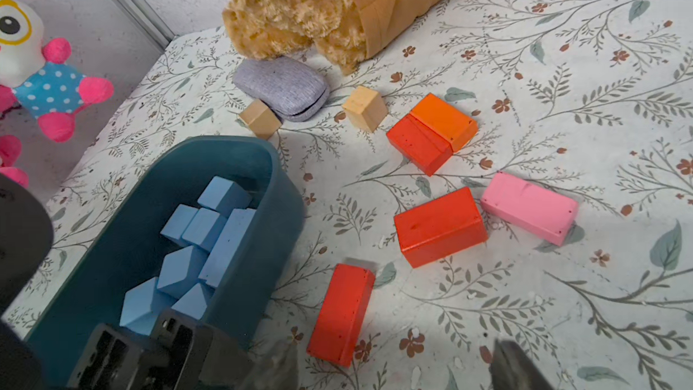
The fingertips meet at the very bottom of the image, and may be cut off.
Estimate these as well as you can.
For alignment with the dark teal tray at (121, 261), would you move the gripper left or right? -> left
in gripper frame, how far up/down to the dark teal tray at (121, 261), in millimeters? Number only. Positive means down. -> 147
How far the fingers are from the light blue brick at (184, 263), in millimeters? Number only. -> 290
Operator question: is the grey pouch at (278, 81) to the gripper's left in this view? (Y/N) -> Y
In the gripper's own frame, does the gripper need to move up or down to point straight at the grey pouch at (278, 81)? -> down
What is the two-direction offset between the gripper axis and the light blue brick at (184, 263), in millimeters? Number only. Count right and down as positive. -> (-181, 135)
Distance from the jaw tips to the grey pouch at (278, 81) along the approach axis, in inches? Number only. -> 13.6
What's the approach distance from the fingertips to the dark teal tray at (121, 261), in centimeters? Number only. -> 19.7
